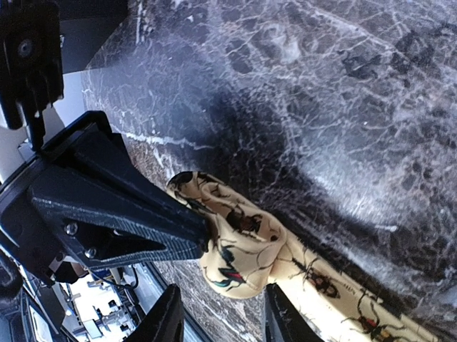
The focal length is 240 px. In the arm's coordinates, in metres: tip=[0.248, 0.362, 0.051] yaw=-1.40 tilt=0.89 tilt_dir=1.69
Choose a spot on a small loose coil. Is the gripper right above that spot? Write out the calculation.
Small loose coil: at (243, 246)
Going straight down, the gripper lands at: (229, 290)
Error right in the picture: about -0.001 m
Error up in the picture: about 0.020 m
Picture right, in the arm's axes = (cos(yaw), sin(yaw)) = (cos(-1.40), sin(-1.40)) = (0.170, -0.985)
Picture up, in the arm's axes = (-sin(yaw), cos(yaw)) = (0.985, 0.170)
Move = error right * picture right + error up * picture up = -0.001 * (0.170, -0.985) + 0.020 * (0.985, 0.170) = (0.020, 0.004) m
Goal = tip + move = (0.248, 0.362) + (0.020, 0.004) = (0.268, 0.366) m
Distance to move = sqrt(0.020^2 + 0.004^2) = 0.02040 m
Lined up (within 0.02 m)? 0.02040 >= 0.02, so no
